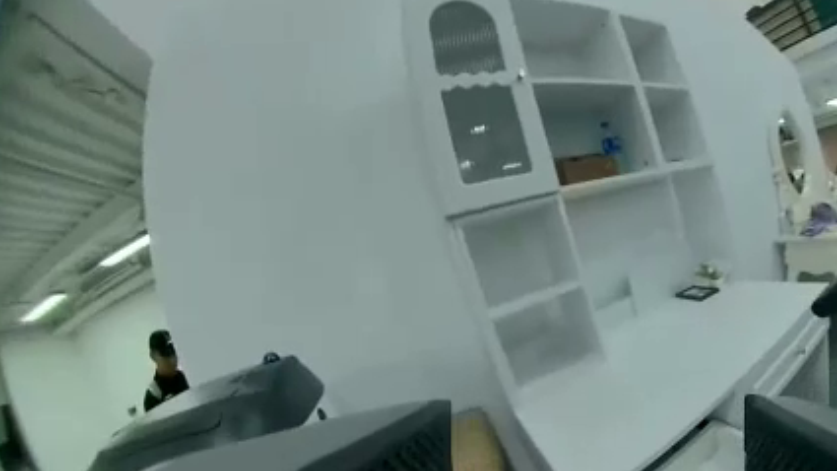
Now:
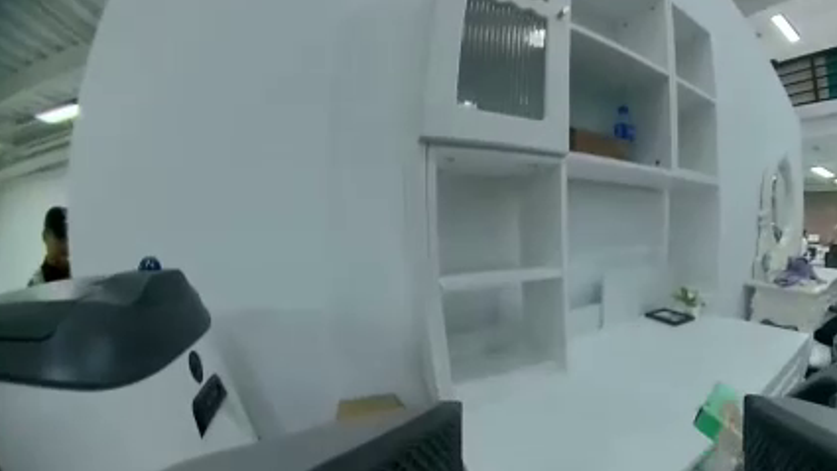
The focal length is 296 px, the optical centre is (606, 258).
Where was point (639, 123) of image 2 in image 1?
[621, 133]
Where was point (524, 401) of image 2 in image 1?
[575, 389]
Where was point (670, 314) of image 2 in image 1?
[697, 290]
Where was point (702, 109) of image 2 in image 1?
[677, 99]
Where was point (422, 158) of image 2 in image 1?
[450, 229]
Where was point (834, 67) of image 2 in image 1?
out of view
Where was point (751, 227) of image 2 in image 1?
[767, 186]
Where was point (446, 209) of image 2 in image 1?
[482, 254]
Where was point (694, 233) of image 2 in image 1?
[703, 212]
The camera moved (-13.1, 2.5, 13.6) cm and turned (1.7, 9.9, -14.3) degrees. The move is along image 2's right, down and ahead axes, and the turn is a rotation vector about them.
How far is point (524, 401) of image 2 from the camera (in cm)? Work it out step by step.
In image 1: (575, 389)
Lens distortion: too large to triangulate
Depth ≈ 61.1 cm
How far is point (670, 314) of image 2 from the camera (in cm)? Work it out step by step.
In image 1: (697, 290)
Lens distortion: small
With the camera's turn undone = (697, 290) rotated by (-1.7, -9.9, 14.3) degrees = (633, 312)
Parallax in x = 633 − 670 = -37 px
Pixels from centre = 633 − 606 = 27 px
Depth = (focal length × move right − pixels from centre × move ahead) ÷ parallax = (296 × (-13.1) − 27 × 13.6) ÷ (-37) = (-3877.6 − 367.2) ÷ (-37) = -4244.8 ÷ (-37) = 114.7 cm
